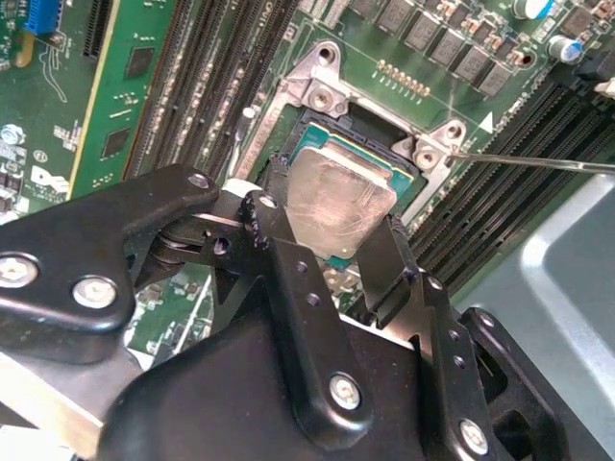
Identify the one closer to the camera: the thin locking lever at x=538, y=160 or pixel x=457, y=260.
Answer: the thin locking lever at x=538, y=160
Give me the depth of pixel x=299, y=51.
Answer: 12.9 centimeters
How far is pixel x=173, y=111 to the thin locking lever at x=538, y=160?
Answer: 12.1 centimeters
